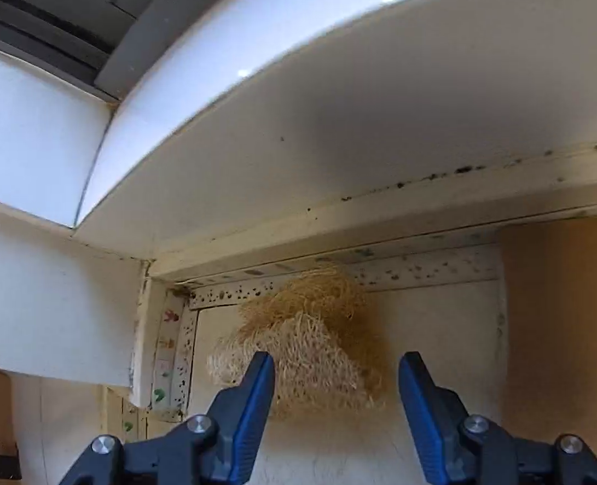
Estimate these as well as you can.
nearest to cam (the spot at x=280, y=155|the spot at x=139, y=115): the spot at x=280, y=155
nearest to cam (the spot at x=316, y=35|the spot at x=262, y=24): the spot at x=316, y=35
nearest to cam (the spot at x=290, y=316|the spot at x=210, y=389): the spot at x=290, y=316
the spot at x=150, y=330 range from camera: 10 in
